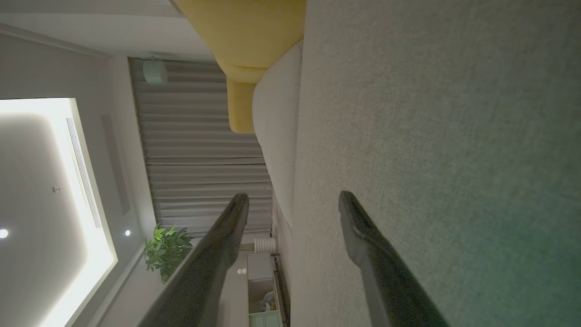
Q1. How far is the surface at x=41, y=256 to the potted plant at x=165, y=250 (cm)? Round it. Answer in a sentence.
A1. The real-world distance between the surface at x=41, y=256 and the potted plant at x=165, y=250 is approximately 134cm.

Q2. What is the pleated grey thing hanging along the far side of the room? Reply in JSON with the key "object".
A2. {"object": "curtain"}

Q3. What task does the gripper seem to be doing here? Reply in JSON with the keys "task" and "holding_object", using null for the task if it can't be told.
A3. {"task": null, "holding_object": false}

Q4. Is the surface at x=341, y=47 at less than 30cm from the camera? Answer yes or no.
A4. yes

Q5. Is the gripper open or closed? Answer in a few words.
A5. It is open.

Q6. Let me know the depth of the potted plant at x=165, y=250. I need it in cm. Round it. Answer in a sentence.
A6. From where the picture was taken, the potted plant at x=165, y=250 is about 315cm away.

